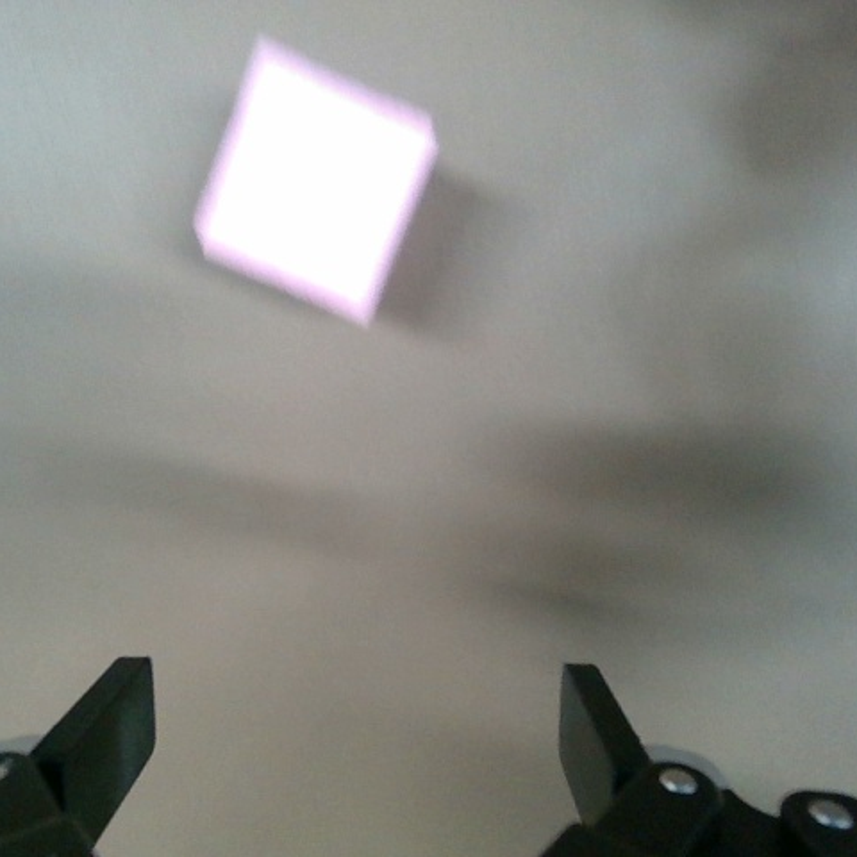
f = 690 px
(1) gripper has to go left to reach the pink block?
Solution: Yes.
(2) How far is it, along the gripper's heading, from the fingertips to the pink block? Report lengths in centimeters.
Solution: 6.5 cm more.
(3) in gripper-cam coordinates, is the pink block an up move or a down move?
Solution: It's up.
